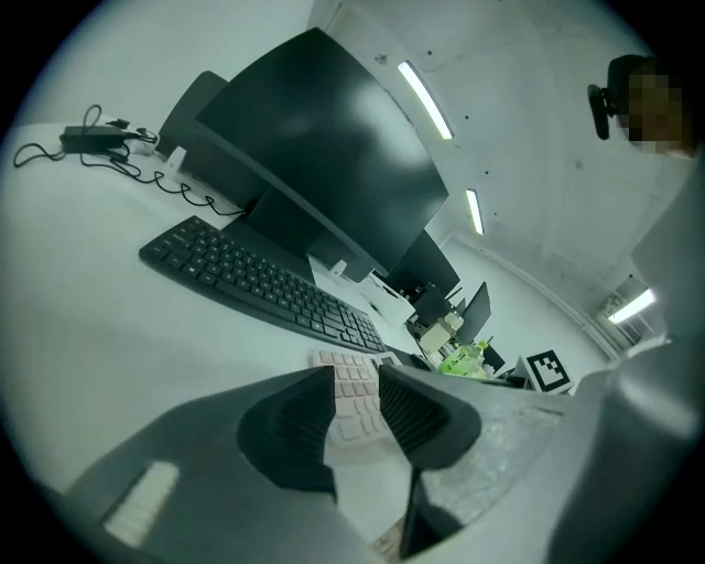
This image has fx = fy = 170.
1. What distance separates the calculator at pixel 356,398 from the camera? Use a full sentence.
The depth of the calculator at pixel 356,398 is 164mm.
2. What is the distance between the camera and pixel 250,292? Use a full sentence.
In this image, the depth of pixel 250,292 is roughly 180mm.
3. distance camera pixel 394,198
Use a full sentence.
The range from the camera to pixel 394,198 is 354mm.
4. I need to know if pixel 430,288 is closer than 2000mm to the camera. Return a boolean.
True
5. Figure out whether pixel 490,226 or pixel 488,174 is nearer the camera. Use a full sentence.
Between pixel 488,174 and pixel 490,226, the one more in the foreground is pixel 488,174.
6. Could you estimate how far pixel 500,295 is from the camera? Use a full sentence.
The distance from the camera to pixel 500,295 is 2537mm.
